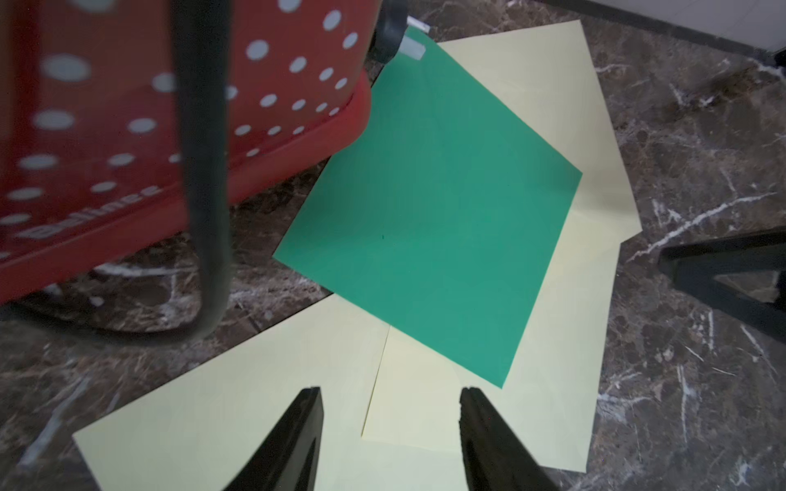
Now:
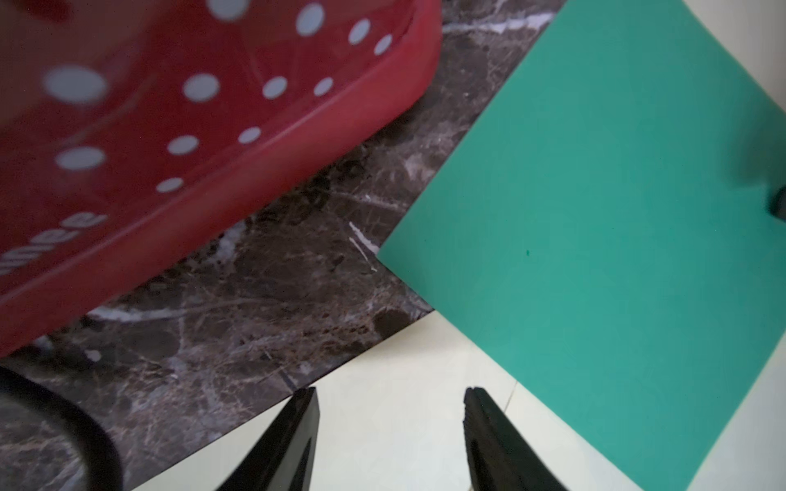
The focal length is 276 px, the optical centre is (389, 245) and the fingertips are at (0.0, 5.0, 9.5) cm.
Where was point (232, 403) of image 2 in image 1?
[210, 340]
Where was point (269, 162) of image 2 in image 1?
[259, 169]
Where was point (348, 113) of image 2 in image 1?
[310, 146]
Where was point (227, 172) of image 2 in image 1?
[233, 173]
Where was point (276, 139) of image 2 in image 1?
[265, 157]
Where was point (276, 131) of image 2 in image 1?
[267, 152]
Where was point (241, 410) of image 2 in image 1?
[216, 345]
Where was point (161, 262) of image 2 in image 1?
[172, 229]
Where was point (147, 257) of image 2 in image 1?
[168, 223]
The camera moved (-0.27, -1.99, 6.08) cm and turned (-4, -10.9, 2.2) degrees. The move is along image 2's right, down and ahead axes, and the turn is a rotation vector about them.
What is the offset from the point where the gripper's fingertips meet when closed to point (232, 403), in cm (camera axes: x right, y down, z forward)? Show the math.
In image 1: (210, 340)
Lens distortion: small
Corrected for the turn = (210, 340) rotated by (4, 10.9, -2.2) degrees = (283, 316)
Disparity in y = 316 − 403 = -87 px
Pixels from centre = 316 − 245 = 71 px
Depth = (focal length × move down − pixels from centre × move ahead) ÷ disparity = (276 × (-1.99) − 71 × 6.08) ÷ (-87) = (-549.24 − 431.68) ÷ (-87) = -980.92 ÷ (-87) = 11.3 cm
Right of the camera ≈ -6.5 cm
Down from the camera ≈ 6.1 cm
From the fingertips = (right, down, depth) − fingertips = (-6.5, 6.1, 11.3) − (0.0, 5.0, 9.5) = (-6.5, 1.1, 1.8) cm
Would closing now pinch that exact spot? no
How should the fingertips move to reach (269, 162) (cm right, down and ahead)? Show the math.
In image 1: (259, 169)
Lens distortion: small
Corrected for the turn = (259, 169) rotated by (4, 10.9, -2.2) degrees = (314, 158)
Disparity in x = 314 − 269 = 45 px
Pixels from centre = 314 − 389 = -75 px
Depth = (focal length × move right − pixels from centre × move ahead) ÷ disparity = (276 × (-0.27) − (-75) × 6.08) ÷ 45 = (-74.52 − (-456)) ÷ 45 = 381.48 ÷ 45 = 8.5 cm
Right of the camera ≈ -3.7 cm
Down from the camera ≈ -2.4 cm
From the fingertips = (right, down, depth) − fingertips = (-3.7, -2.4, 8.5) − (0.0, 5.0, 9.5) = (-3.7, -7.4, -1.0) cm
Would closing now pinch that exact spot? no
